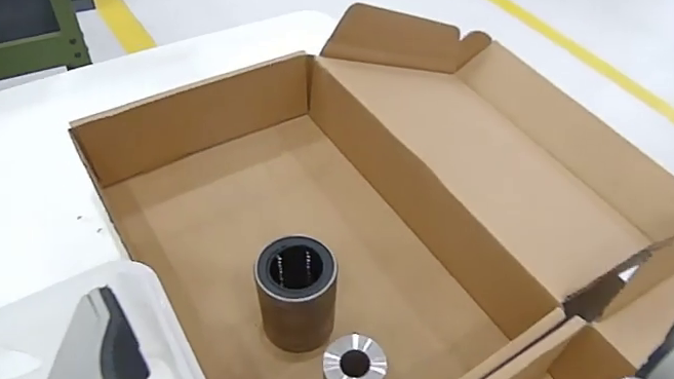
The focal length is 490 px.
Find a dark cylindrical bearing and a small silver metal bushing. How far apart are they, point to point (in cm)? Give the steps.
Dark cylindrical bearing: at (299, 295), depth ~ 28.8 cm
Small silver metal bushing: at (353, 376), depth ~ 30.3 cm
Difference across the image ~ 6.0 cm
Depth difference = 30.3 - 28.8 = 1.5 cm
Distance = sqrt(difference across the image**2 + depth difference**2) = sqrt(6.0**2 + 1.5**2) = 6.2 cm
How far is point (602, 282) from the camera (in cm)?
29.6
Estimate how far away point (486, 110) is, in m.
0.517
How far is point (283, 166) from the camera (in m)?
0.442
